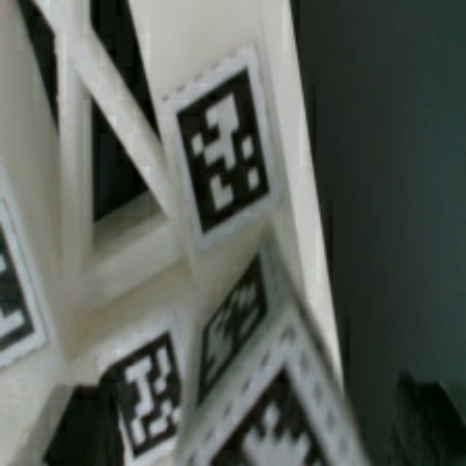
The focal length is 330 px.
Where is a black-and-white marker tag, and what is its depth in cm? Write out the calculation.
Location: (219, 121)
Opposite edges: (178, 156), (268, 140)
Size in pixels = √((268 - 178)² + (156 - 140)²) = 91 px
Actual size ≈ 2.3 cm
Depth = focal length × actual size / size in pixels = 330 × 2.3 / 91 = 8.3 cm
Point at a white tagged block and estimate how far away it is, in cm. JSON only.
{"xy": [263, 390], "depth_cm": 6.4}
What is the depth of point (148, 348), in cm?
9.5
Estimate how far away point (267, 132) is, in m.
0.084
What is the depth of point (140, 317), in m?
0.094
